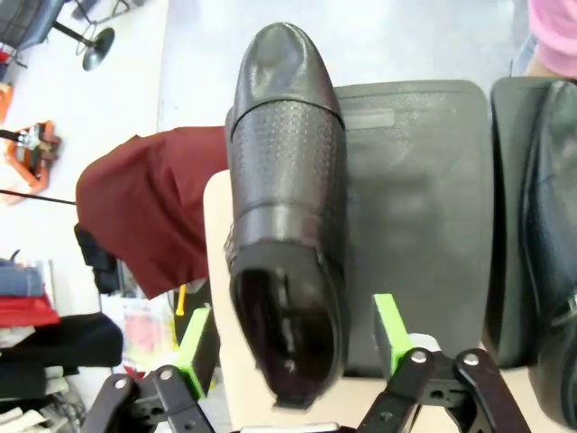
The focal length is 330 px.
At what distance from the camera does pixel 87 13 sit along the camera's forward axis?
6.757 feet

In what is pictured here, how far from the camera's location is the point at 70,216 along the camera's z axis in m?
1.939

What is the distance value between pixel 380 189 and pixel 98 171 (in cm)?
66.2

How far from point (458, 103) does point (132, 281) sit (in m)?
1.483

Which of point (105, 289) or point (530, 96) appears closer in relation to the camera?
point (530, 96)

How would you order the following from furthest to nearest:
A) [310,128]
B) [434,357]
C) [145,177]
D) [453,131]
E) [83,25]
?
[83,25] → [145,177] → [453,131] → [310,128] → [434,357]

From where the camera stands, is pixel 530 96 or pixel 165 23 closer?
pixel 530 96

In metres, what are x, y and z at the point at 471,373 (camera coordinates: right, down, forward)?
(0.057, 0.047, 0.085)

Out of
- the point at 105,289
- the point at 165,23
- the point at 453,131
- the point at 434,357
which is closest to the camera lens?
the point at 434,357

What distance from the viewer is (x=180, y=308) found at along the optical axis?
0.970 metres

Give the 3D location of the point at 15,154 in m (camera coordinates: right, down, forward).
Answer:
(-2.156, -0.529, 1.877)

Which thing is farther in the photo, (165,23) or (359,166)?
(165,23)

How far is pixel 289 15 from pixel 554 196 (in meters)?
1.633

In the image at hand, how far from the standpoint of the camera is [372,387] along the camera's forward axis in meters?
0.328

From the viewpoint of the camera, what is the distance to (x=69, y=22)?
83.85 inches

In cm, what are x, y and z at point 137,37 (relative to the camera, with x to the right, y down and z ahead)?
(-103.8, -125.0, 180.4)

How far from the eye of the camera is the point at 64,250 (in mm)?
1942

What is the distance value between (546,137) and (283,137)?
18.9 cm

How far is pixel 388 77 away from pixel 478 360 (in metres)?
1.373

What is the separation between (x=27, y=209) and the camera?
7.171ft

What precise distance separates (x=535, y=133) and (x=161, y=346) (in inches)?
57.47

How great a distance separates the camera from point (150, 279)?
86.3 cm

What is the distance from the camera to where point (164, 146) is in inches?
24.31
